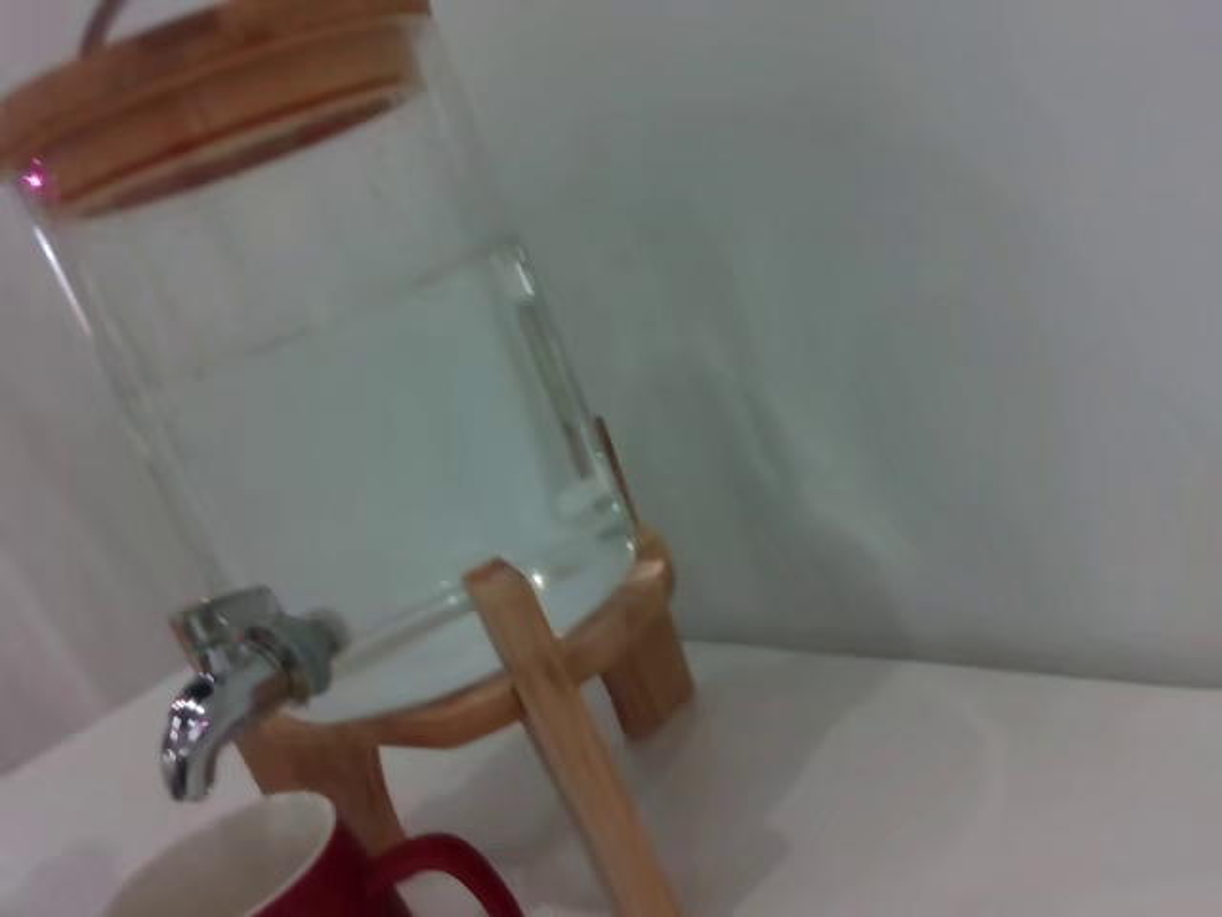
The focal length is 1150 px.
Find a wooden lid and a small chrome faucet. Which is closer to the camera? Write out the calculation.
Wooden lid: pixel (172, 109), depth ≈ 32.6 cm
Small chrome faucet: pixel (260, 658), depth ≈ 37.5 cm
Compare the depths: 32.6 < 37.5
Answer: wooden lid
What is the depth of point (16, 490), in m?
1.25
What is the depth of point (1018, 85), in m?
0.37
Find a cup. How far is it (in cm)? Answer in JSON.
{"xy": [281, 858], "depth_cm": 38.0}
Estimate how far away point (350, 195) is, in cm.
35.1
